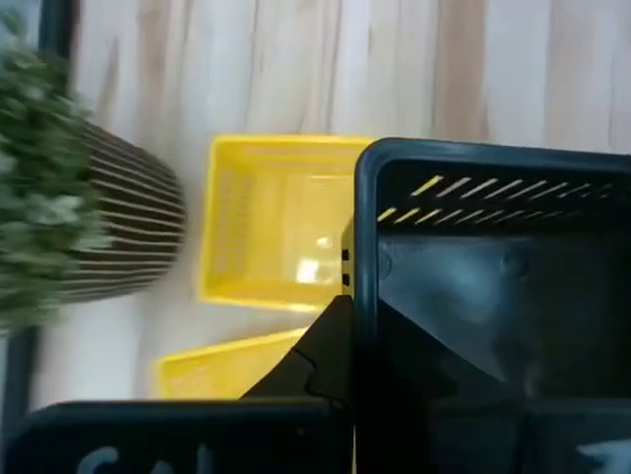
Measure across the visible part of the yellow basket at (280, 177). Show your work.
Actual size ≈ 12.3 cm
Opposite edges: (276, 307), (292, 136)
Apparent size = √((292 − 276)² + (307 − 136)²) = 172 px
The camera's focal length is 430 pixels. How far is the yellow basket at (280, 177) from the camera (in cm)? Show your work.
Depth = focal length × actual size / apparent size = 430 × 12.3 / 172 = 30.8 cm
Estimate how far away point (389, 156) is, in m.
0.096
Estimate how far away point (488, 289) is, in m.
0.161
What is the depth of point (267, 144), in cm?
30.7
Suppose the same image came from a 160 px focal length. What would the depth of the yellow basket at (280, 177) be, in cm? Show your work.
Depth = focal length × actual size / apparent size = 160 × 12.3 / 172 = 11.4 cm
